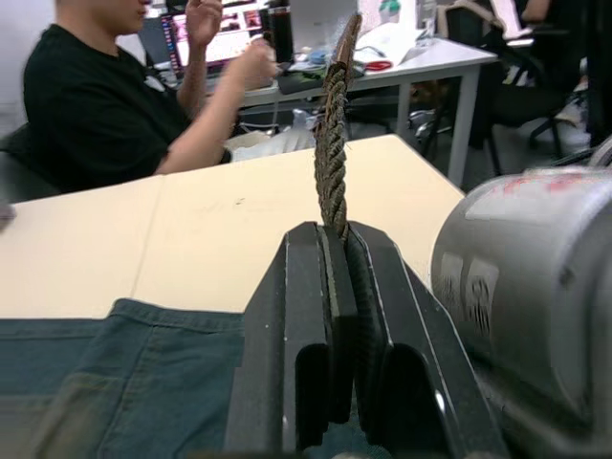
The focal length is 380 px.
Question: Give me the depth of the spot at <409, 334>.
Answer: 6.1 cm

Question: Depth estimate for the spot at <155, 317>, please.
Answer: 34.7 cm

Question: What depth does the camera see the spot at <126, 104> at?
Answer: 79.6 cm

